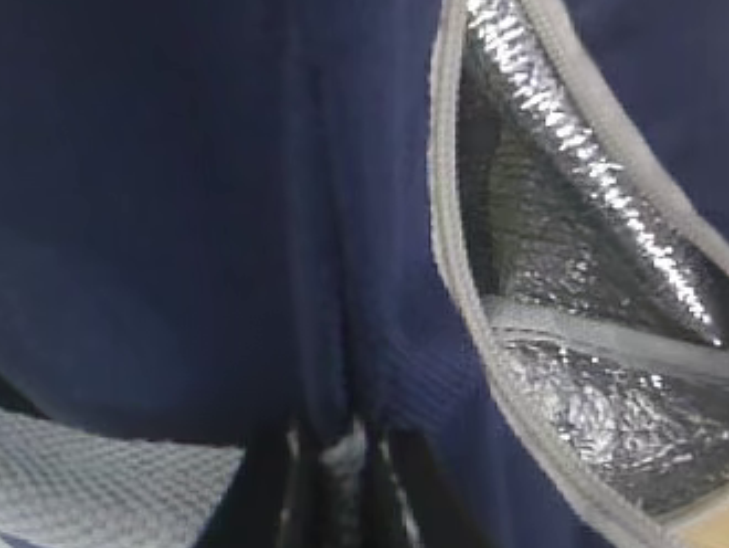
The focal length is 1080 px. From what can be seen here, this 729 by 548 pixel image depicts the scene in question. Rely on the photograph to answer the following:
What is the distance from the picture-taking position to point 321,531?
104mm

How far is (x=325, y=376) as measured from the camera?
0.111 m

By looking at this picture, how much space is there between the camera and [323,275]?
0.356 feet

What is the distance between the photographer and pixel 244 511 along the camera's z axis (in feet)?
0.319

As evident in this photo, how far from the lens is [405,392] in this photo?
0.368 ft

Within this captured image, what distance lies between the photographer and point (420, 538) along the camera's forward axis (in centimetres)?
9.2

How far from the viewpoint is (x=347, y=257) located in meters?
0.108
